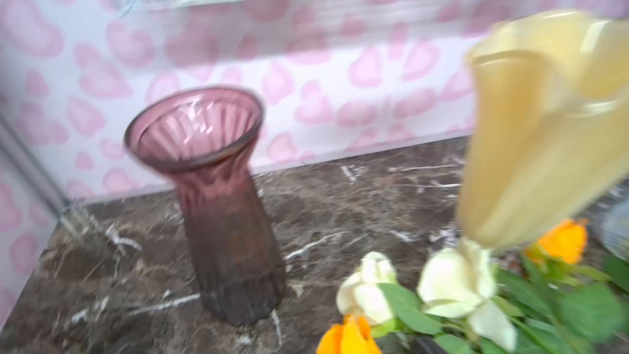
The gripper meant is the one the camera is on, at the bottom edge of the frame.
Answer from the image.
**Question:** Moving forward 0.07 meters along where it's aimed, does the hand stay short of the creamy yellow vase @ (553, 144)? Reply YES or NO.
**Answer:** YES.

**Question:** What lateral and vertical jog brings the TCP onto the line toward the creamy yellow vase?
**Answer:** Right by 0.178 meters, up by 0.033 meters.

